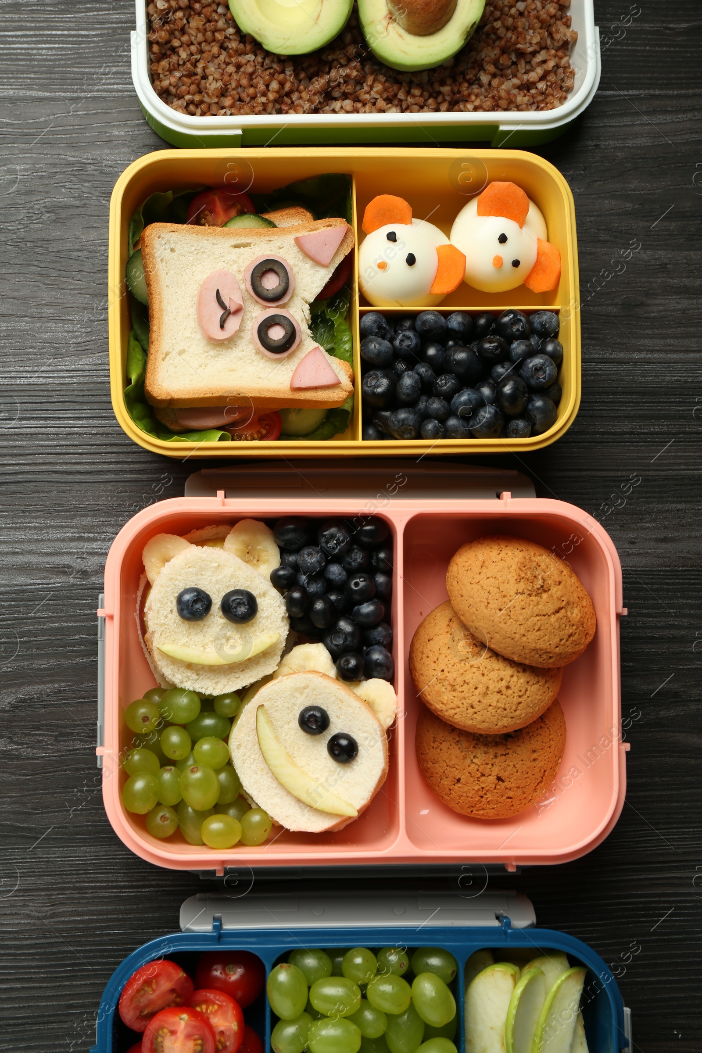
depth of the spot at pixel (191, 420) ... 47.9 centimeters.
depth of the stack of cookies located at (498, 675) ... 45.5 centimeters.
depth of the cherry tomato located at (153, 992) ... 43.0 centimeters.
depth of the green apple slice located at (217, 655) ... 45.2 centimeters.
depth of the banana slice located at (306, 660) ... 46.3 centimeters.
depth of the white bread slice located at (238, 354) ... 47.2 centimeters.
